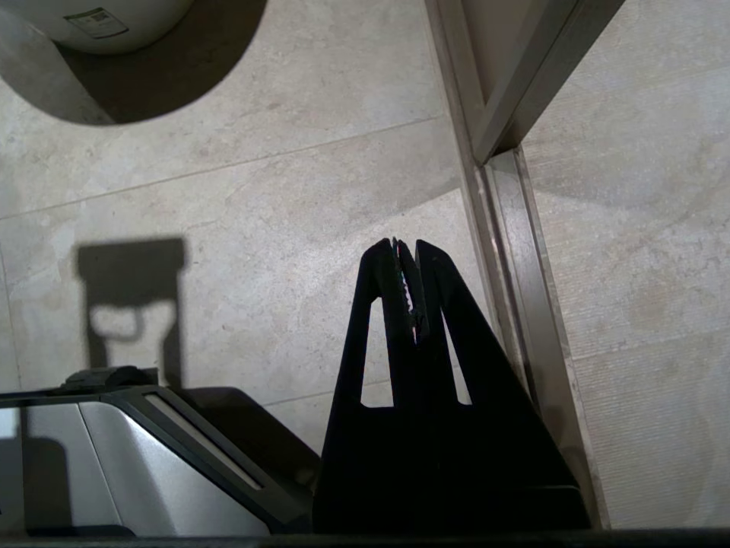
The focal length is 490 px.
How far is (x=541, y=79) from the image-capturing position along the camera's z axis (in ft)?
1.139

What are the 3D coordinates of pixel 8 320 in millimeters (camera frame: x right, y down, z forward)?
(-460, 59, 635)

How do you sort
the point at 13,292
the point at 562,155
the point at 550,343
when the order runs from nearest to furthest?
the point at 550,343, the point at 562,155, the point at 13,292

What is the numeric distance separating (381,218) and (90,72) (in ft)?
1.416

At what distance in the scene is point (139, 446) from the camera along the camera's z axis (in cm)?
36.1

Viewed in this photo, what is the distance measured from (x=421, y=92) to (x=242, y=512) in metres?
0.503

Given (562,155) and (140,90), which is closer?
(562,155)

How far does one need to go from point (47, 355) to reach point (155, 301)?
158 mm

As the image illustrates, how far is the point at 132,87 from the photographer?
64.4cm

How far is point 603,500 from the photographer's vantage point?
0.560 metres

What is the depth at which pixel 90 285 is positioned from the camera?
0.630 m

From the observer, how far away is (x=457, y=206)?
603 millimetres

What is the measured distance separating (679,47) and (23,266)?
860mm

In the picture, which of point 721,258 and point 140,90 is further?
point 140,90

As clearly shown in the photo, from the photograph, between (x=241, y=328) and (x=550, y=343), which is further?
(x=241, y=328)

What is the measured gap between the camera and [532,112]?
16.82 inches

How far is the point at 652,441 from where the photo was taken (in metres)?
0.559

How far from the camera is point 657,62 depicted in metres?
0.581

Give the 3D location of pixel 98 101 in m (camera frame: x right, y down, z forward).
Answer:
(-0.350, -0.226, 0.646)

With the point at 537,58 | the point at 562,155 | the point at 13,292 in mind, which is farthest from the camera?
the point at 13,292

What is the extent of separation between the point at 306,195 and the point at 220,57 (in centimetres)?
21.6

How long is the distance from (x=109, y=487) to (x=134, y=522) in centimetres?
3.1

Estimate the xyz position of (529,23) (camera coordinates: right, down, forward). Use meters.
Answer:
(0.106, -0.161, 0.316)
